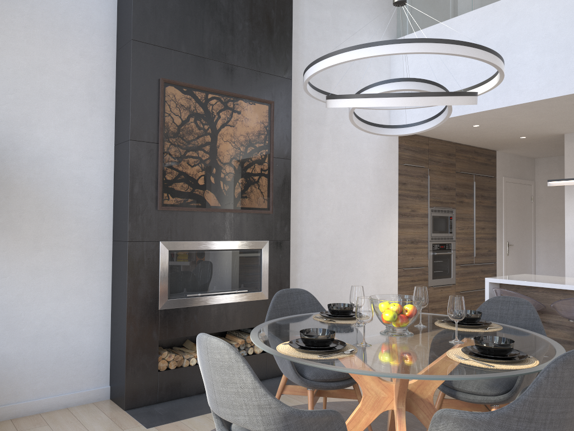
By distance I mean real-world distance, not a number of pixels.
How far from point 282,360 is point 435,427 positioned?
1200mm

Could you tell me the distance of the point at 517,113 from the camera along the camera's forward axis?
16.5 ft

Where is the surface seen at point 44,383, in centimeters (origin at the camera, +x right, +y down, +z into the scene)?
(-172, 118, 351)

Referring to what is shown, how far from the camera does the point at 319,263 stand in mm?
5149

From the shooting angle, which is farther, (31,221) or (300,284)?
(300,284)

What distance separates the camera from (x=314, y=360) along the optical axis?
2019mm

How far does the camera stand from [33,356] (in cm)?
347

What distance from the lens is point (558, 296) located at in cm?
453

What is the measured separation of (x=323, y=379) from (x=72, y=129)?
2510 mm

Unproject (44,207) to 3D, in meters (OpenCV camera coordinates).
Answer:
(-1.73, -0.06, 3.53)

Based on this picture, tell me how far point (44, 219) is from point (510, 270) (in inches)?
259

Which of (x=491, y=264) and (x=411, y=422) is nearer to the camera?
(x=411, y=422)

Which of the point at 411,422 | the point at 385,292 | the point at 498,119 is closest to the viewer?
the point at 411,422

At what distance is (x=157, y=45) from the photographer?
12.3 feet

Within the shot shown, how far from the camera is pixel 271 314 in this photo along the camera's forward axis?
326 cm

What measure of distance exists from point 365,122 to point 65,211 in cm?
227

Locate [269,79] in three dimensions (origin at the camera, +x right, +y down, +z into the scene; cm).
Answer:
(-16, -119, 438)

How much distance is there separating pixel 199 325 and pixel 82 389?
0.95 m

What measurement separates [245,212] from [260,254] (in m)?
0.41

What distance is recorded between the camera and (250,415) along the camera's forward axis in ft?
5.95

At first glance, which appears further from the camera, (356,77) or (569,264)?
(569,264)

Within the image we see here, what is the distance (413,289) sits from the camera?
6.10 meters

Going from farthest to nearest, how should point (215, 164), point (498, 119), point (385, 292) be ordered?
point (385, 292) > point (498, 119) > point (215, 164)
